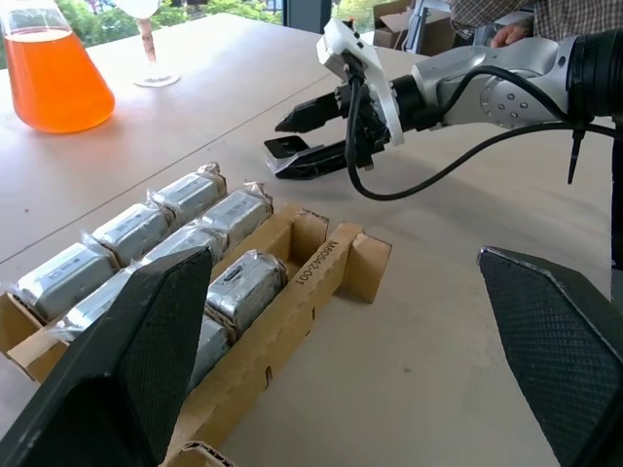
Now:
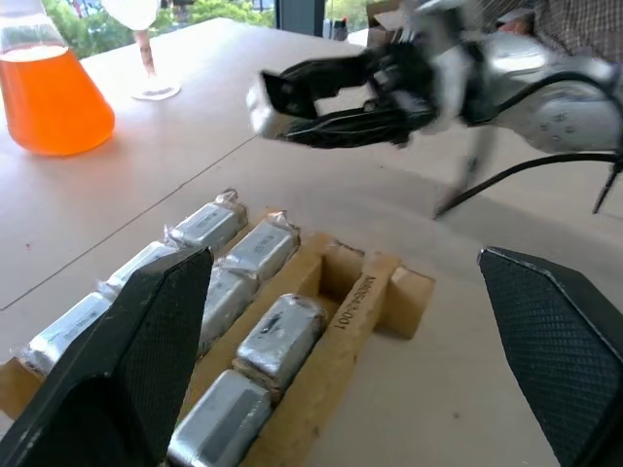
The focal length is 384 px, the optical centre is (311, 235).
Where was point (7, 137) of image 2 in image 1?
[11, 114]
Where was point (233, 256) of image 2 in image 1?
[207, 218]
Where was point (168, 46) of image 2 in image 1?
[173, 38]
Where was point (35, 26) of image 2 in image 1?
[41, 10]
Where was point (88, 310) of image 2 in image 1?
[72, 257]
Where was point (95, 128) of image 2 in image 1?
[95, 109]
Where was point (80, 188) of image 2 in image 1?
[78, 162]
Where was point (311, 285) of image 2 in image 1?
[281, 250]
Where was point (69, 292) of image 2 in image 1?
[60, 250]
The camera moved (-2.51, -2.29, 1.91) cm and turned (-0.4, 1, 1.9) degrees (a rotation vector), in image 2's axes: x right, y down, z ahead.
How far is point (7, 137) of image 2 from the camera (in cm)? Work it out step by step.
Same point in image 1: (11, 114)
Lens distortion: too large to triangulate
Depth ≈ 40.9 cm
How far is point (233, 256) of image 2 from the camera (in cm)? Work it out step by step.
Same point in image 1: (207, 218)
Lens distortion: small
Without the rotation = (207, 218) rotated by (0.4, -1, -1.9) degrees = (199, 219)
Parallax in y = 219 − 256 = -37 px
Pixels from centre = 219 − 235 = -16 px
Depth = (focal length × move down − pixels from centre × move ahead) ÷ parallax = (384 × (-2.29) − (-16) × 1.91) ÷ (-37) = (-879.36 − (-30.56)) ÷ (-37) = -848.8 ÷ (-37) = 22.9 cm
